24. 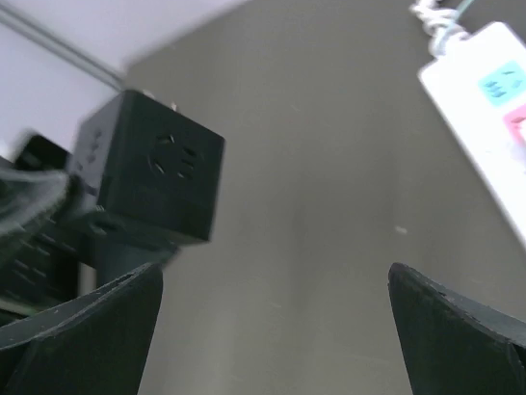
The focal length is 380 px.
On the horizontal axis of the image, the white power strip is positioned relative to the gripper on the right.
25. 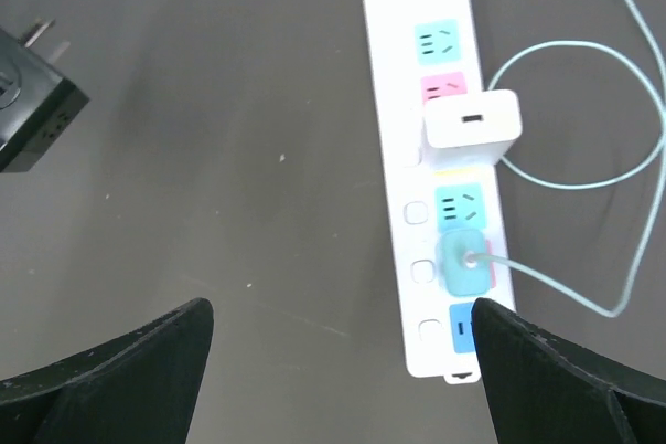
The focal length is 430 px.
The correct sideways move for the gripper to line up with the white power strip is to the right.
